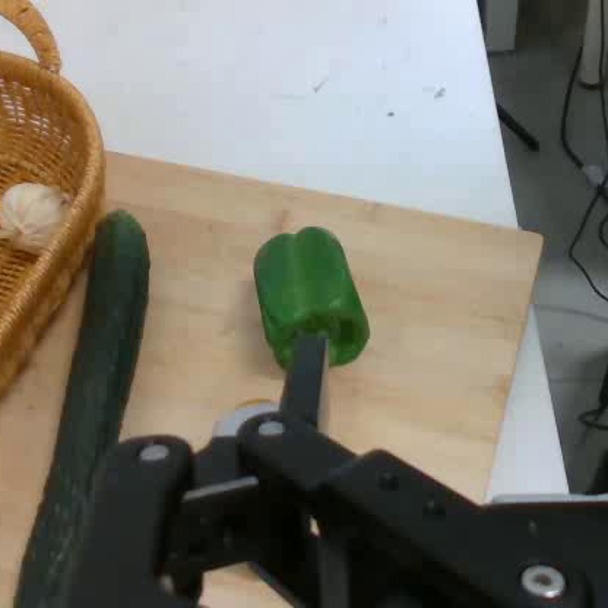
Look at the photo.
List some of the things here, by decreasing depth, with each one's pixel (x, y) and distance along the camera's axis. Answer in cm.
- green bell pepper: [303, 279]; 54.4 cm
- dark green cucumber: [101, 374]; 53.9 cm

